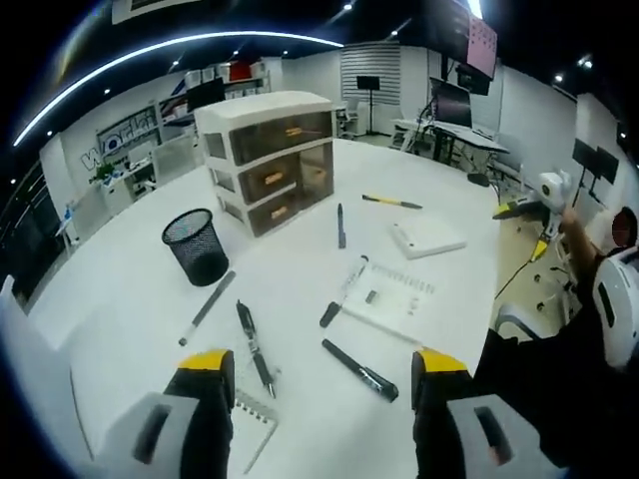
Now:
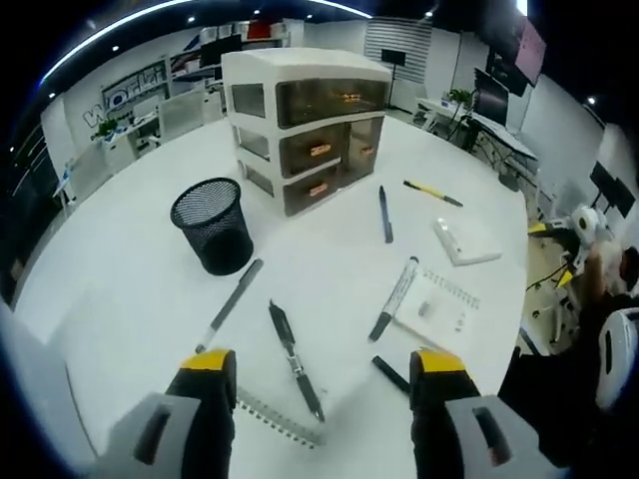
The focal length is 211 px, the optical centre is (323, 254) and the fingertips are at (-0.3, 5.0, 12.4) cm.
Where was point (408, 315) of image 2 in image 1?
[357, 304]
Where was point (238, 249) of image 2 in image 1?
[216, 265]
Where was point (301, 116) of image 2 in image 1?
[254, 153]
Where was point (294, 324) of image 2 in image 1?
[256, 316]
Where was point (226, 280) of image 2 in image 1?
[207, 289]
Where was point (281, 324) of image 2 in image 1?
[245, 317]
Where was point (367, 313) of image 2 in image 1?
[320, 305]
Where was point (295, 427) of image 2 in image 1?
[250, 401]
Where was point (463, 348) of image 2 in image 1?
[418, 330]
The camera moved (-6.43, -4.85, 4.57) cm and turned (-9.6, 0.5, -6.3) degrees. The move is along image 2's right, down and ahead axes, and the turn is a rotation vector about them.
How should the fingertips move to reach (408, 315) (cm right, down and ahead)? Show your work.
Same point in image 1: (357, 304)
Lens distortion: too large to triangulate
Estimated depth ~ 22.0 cm
Right of the camera ~ 9.7 cm
Down from the camera ~ 7.0 cm
From the fingertips = (right, down, depth) - fingertips = (9.7, 7.0, 22.0) - (-0.3, 5.0, 12.4) = (10.0, 2.0, 9.6) cm
Is that point where the fingertips would close? no
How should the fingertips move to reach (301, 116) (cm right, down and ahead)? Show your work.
Same point in image 1: (254, 153)
Lens distortion: too large to triangulate
Estimated depth ~ 20.2 cm
Right of the camera ~ -2.6 cm
Down from the camera ~ -15.7 cm
From the fingertips = (right, down, depth) - fingertips = (-2.6, -15.7, 20.2) - (-0.3, 5.0, 12.4) = (-2.3, -20.7, 7.8) cm
Is that point where the fingertips would close? no
